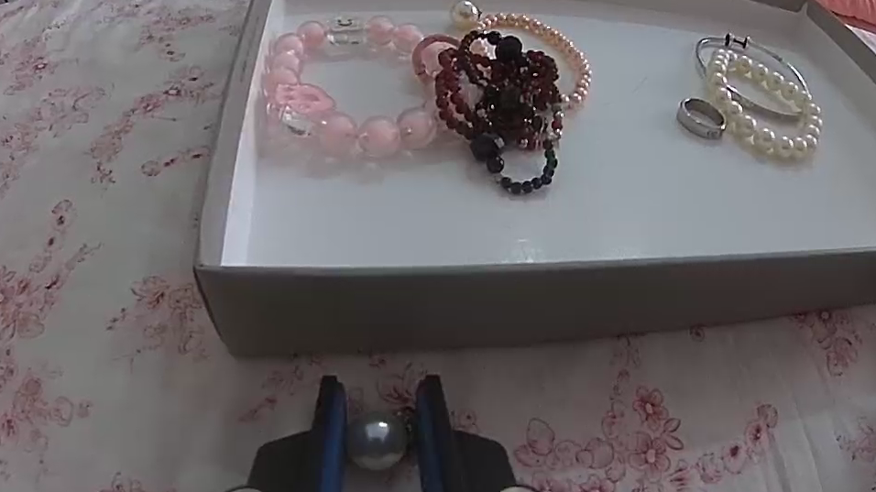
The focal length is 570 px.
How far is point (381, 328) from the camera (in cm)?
12.8
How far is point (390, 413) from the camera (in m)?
0.127
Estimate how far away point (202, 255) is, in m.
0.115
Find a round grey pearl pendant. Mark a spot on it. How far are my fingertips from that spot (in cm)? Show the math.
Where the fingertips would meet: pixel (379, 408), depth: about 13.1 cm
Round grey pearl pendant: pixel (377, 442), depth: about 11.9 cm
Ahead = object depth - fingertip depth = 11.9 - 13.1 = -1.2 cm
Right of the fingertips: about -0.1 cm
Down from the fingertips: about 0.5 cm
Distance = sqrt(ahead^2 + right^2 + down^2) = sqrt((-1.2)^2 + (-0.1)^2 + 0.5^2) = 1.3 cm
